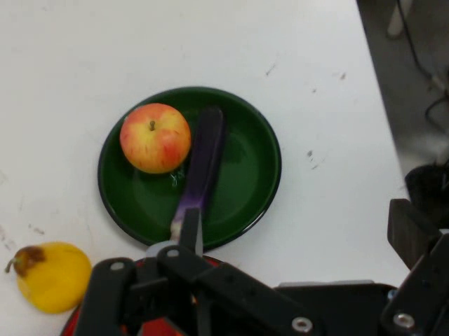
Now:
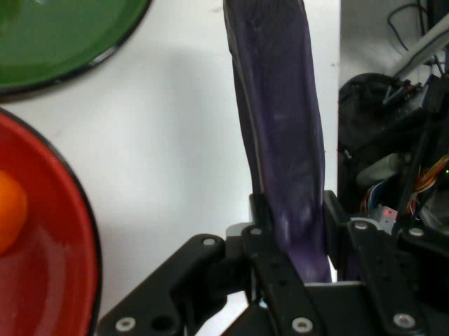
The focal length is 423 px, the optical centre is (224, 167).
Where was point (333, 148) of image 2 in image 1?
hidden
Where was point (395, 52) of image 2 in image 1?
[441, 140]
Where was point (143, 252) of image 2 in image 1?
out of view
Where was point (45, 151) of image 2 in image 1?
hidden
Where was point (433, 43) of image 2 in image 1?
out of view
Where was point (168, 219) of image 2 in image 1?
hidden
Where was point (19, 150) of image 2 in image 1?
hidden
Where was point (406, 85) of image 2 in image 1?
out of view
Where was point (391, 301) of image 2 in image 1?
on the gripper
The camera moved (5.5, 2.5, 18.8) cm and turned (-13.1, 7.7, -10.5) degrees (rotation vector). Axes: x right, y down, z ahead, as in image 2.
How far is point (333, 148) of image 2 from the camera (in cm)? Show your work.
Same point in image 1: hidden, so can't triangulate
Depth ~ 32.4 cm
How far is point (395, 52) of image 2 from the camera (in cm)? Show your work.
Same point in image 1: (441, 140)
Lens distortion: small
Without the rotation = (441, 140) rotated by (13.1, -7.7, 10.5) degrees = (389, 79)
Disparity in y = 79 - 52 = 27 px
Pixels from centre = 79 - 167 = -88 px
Depth = (focal length * move down - pixels from centre * move ahead) / disparity = (423 * 2.5 - (-88) * 18.8) / 27 = (1057.5 - (-1654.4)) / 27 = 2711.9 / 27 = 100.4 cm
